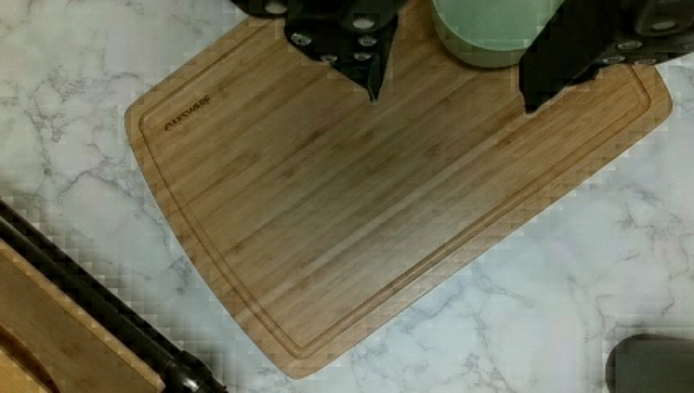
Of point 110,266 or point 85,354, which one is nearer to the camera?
point 85,354

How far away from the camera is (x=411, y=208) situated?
1.428 ft

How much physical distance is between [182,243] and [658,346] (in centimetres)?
39.1

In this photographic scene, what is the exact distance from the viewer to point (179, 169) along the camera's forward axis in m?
0.457

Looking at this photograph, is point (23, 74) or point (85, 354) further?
point (23, 74)

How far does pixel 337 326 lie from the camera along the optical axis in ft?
1.399

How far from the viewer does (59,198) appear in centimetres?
47.7

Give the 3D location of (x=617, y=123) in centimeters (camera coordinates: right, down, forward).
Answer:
(22.3, -5.7, 43.0)

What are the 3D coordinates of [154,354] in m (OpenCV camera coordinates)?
(-0.144, 0.118, 0.365)

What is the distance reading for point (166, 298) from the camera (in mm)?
459

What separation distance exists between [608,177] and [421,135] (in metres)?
0.164

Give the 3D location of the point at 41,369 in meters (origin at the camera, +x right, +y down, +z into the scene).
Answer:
(-0.217, 0.123, 0.350)

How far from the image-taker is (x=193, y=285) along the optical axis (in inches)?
18.03

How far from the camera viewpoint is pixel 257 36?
1.541ft

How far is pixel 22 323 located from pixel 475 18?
0.440m

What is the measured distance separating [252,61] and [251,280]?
199 millimetres

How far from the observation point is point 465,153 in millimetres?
438

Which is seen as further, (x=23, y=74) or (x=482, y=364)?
(x=23, y=74)

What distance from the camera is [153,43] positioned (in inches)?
19.19

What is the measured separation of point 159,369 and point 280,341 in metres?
0.101

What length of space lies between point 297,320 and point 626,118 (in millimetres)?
328
